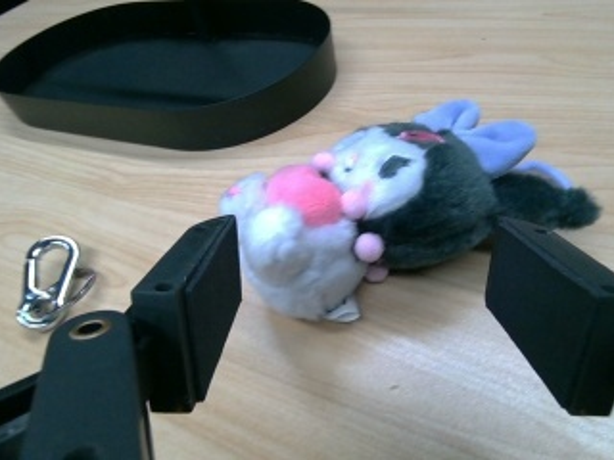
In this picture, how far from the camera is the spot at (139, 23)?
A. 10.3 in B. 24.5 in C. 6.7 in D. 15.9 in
D
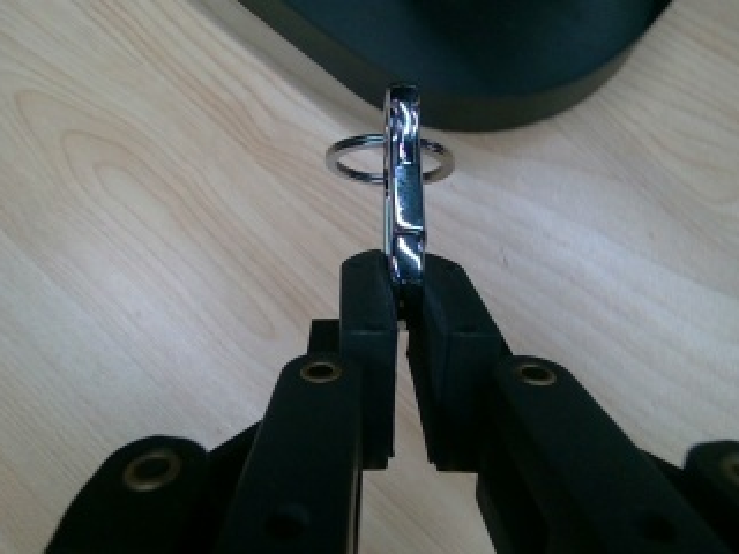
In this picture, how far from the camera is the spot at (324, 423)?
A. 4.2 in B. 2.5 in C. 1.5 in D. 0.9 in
B
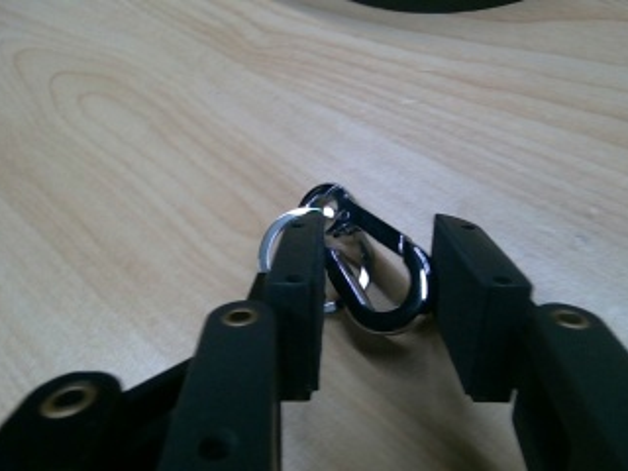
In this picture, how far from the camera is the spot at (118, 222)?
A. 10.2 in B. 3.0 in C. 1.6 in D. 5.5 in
D
